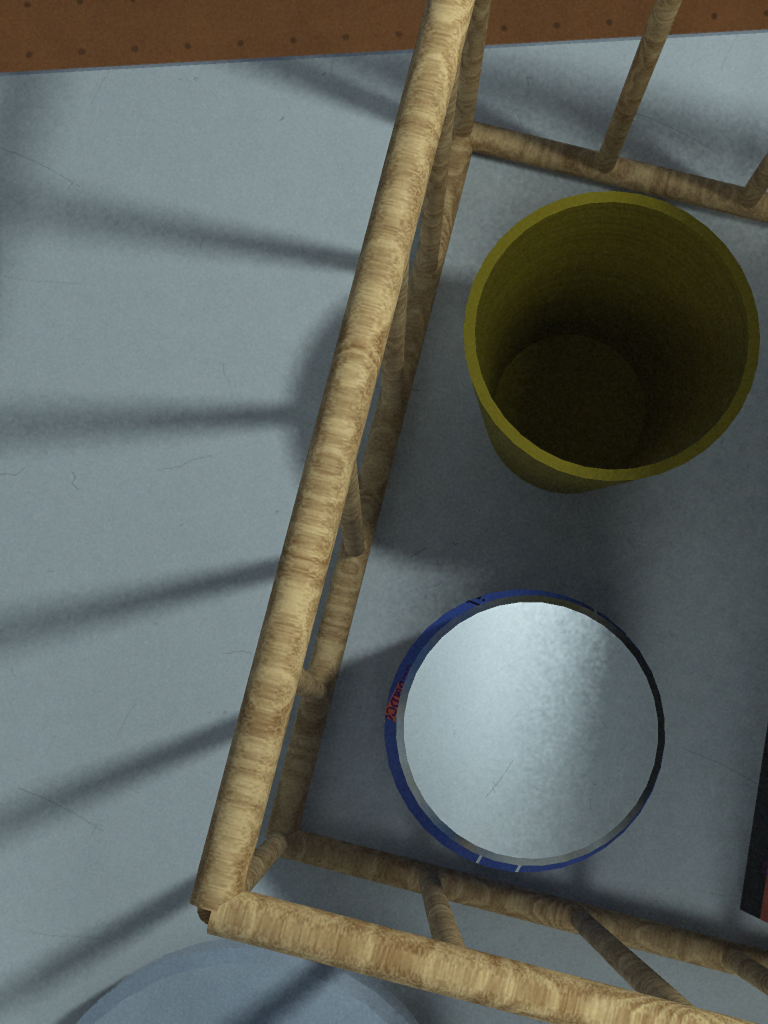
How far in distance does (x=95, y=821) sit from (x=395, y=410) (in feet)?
0.526

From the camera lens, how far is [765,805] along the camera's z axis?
522 millimetres

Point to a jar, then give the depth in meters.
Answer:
[524, 730], 0.445 meters

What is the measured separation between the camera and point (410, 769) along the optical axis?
0.444 meters

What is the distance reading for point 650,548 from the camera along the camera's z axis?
54.7 cm

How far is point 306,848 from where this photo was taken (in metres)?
0.524

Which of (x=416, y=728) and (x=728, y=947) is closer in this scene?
(x=416, y=728)

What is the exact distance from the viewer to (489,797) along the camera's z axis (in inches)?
17.43

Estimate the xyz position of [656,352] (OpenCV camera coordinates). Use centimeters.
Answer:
(8.4, -4.9, 52.5)

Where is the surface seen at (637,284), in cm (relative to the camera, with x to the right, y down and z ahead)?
(7.4, -6.7, 49.9)

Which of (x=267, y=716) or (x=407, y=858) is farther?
(x=407, y=858)

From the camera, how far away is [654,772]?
445mm

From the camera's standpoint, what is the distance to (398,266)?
0.336 metres

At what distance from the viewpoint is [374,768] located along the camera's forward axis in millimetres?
538

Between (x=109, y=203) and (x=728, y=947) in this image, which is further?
(x=109, y=203)

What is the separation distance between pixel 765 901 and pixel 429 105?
0.273m

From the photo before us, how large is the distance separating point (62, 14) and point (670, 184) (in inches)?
32.76
